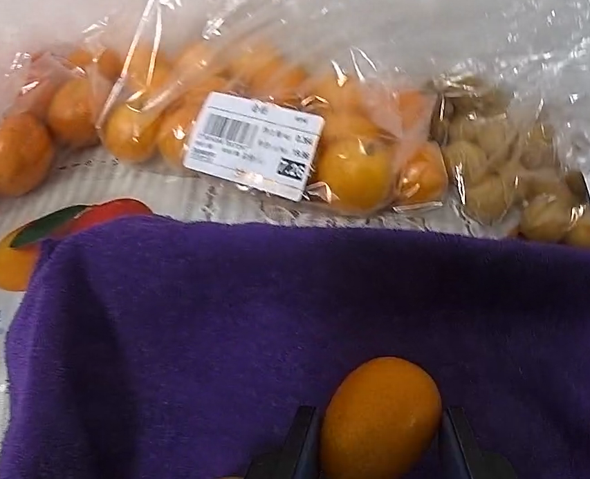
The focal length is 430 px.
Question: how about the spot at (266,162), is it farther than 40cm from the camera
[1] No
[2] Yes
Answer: [1]

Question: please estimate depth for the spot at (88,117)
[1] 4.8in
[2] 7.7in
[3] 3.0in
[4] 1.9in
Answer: [2]

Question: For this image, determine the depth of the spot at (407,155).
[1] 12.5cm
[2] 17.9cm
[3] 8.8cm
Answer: [2]

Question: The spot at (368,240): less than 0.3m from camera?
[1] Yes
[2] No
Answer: [1]

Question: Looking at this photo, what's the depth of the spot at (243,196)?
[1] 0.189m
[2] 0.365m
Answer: [1]

